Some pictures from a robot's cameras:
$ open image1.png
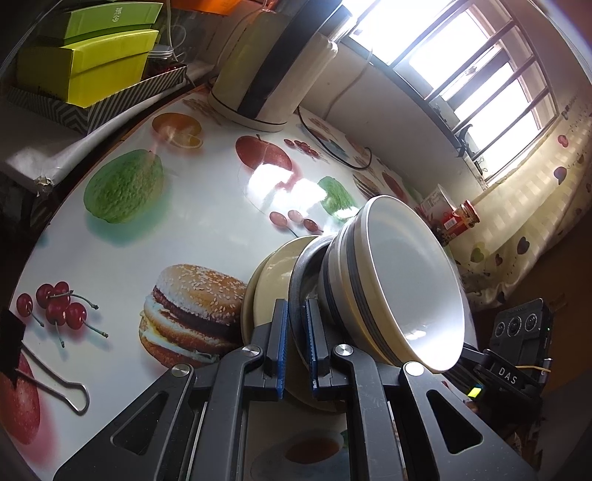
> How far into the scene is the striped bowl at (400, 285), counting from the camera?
147 millimeters
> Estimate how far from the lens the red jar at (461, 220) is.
442 millimeters
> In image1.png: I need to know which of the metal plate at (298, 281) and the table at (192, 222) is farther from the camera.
the table
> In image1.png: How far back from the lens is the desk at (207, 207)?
194 millimeters
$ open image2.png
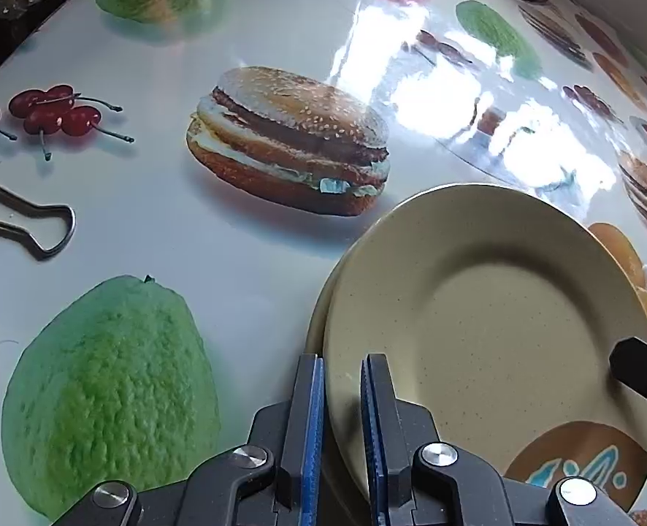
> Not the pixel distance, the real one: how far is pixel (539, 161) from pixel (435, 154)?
86 millimeters
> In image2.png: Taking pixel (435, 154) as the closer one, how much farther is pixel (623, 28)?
318 millimeters
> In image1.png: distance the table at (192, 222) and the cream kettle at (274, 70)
222 millimeters
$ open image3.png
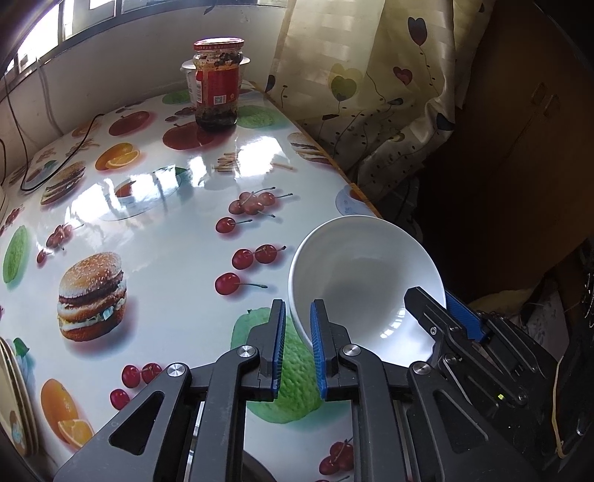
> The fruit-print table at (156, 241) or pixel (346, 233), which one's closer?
pixel (346, 233)
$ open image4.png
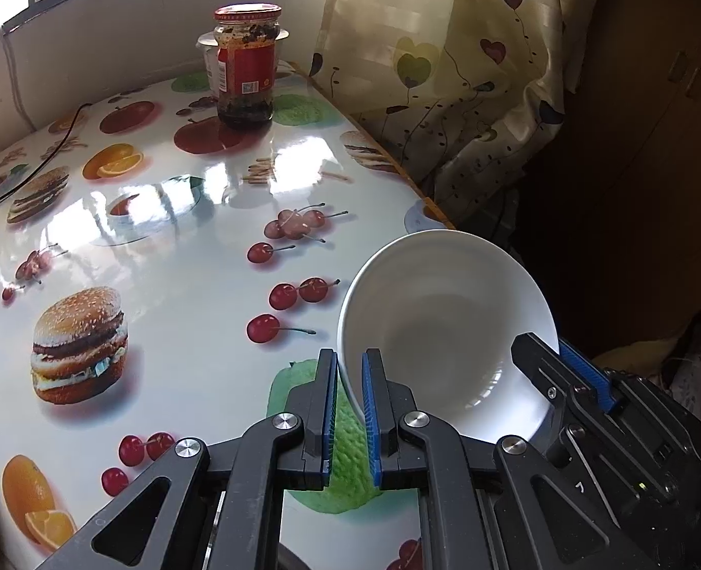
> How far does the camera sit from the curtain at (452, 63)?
367 millimeters
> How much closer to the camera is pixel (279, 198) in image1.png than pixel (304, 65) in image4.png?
214 millimeters
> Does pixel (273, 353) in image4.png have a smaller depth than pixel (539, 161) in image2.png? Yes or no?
yes
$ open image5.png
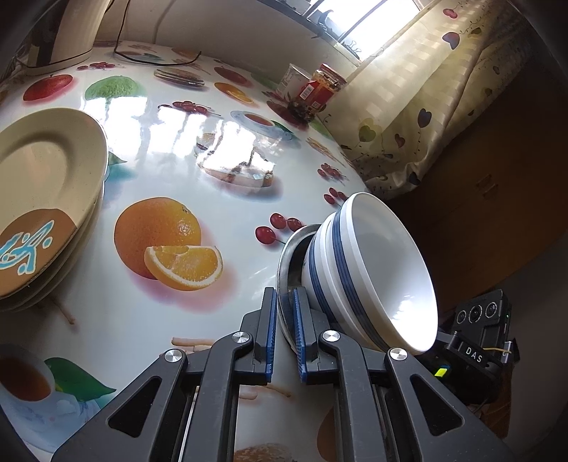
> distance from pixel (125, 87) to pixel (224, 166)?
192 millimeters
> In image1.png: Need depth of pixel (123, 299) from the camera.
119 millimeters
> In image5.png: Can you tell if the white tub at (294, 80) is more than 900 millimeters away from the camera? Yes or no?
no
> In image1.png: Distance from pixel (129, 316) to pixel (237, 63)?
326 millimeters
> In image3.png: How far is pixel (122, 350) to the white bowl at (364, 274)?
202 millimeters
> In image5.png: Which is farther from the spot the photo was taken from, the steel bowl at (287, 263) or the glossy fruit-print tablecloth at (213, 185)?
the glossy fruit-print tablecloth
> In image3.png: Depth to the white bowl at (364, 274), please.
164 millimeters
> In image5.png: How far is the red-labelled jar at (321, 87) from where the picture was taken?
354 millimeters
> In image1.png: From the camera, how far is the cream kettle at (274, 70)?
228 millimeters
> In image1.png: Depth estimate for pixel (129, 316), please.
117 millimeters
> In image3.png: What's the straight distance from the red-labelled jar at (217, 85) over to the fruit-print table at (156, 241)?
208 millimeters
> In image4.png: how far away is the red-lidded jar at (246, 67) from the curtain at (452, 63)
308 millimeters
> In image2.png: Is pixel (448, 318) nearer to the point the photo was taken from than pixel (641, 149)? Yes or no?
yes
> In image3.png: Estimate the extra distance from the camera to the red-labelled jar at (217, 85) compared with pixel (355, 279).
60 millimeters
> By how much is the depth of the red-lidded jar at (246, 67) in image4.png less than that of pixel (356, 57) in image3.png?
45 millimeters
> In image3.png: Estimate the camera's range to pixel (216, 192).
224 millimeters
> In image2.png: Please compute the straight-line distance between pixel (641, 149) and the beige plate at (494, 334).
334 millimeters
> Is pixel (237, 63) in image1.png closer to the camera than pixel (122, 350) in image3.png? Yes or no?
no
